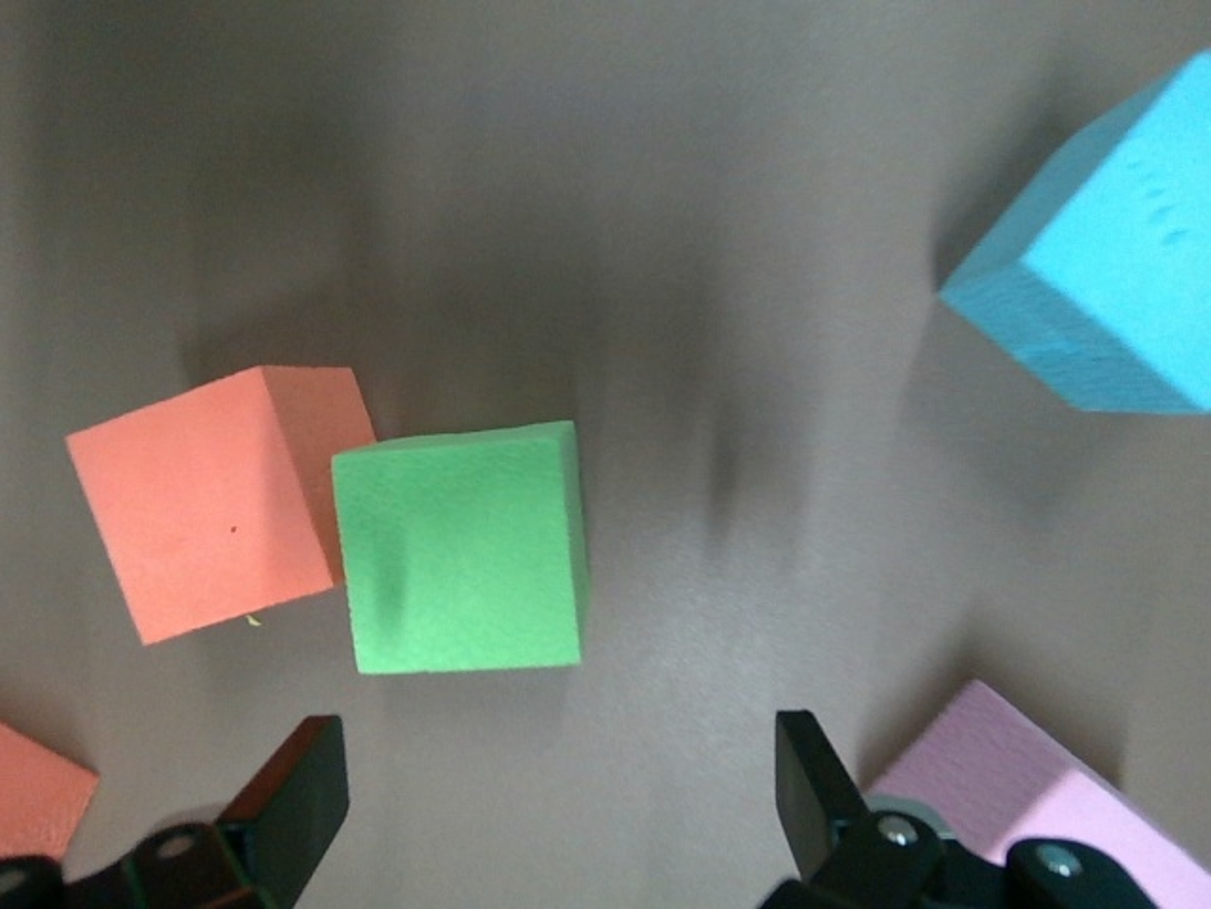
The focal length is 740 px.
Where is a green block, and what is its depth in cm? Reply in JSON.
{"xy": [460, 525], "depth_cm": 18.6}
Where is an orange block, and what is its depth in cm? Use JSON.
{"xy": [209, 483], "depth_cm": 19.0}
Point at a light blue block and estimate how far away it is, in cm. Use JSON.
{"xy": [1087, 283], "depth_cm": 17.2}
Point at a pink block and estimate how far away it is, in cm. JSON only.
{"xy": [994, 775], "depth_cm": 20.3}
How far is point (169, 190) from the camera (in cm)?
24.5
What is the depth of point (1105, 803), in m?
0.181
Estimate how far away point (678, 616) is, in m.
0.243
